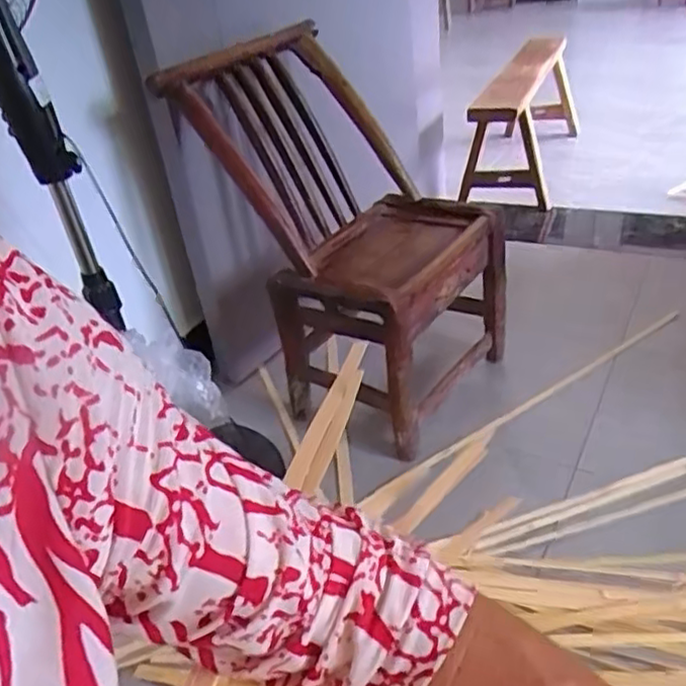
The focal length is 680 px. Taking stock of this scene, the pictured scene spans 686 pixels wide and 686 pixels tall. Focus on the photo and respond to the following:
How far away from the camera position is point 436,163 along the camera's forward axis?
243.5 cm

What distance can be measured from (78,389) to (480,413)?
3.795 feet

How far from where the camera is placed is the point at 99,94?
1.209m

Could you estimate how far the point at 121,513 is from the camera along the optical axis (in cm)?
24.0

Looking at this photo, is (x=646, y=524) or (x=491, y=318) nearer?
(x=646, y=524)

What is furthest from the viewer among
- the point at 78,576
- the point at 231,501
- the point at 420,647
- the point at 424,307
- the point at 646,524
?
the point at 424,307

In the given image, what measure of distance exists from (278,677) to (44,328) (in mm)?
211

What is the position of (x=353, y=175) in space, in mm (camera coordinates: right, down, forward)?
(22, -349, 1423)

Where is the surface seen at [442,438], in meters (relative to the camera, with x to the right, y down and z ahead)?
(0.191, 0.184, 1.313)

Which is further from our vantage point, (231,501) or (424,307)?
(424,307)

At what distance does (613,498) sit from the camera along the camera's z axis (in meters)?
1.052

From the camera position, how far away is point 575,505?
3.454ft

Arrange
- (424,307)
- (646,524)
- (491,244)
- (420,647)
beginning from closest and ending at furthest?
(420,647) < (646,524) < (424,307) < (491,244)

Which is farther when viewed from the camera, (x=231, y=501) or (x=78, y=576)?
(x=231, y=501)

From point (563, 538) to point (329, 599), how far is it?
2.588ft

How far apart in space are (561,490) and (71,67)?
1117mm

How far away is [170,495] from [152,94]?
1047 millimetres

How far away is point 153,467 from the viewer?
0.820 feet

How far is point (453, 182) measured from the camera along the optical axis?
98.74 inches

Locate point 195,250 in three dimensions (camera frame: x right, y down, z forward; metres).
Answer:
(-0.280, -0.176, 1.302)

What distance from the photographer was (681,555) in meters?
0.950

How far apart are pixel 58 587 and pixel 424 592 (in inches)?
6.28

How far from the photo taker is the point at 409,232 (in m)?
1.394
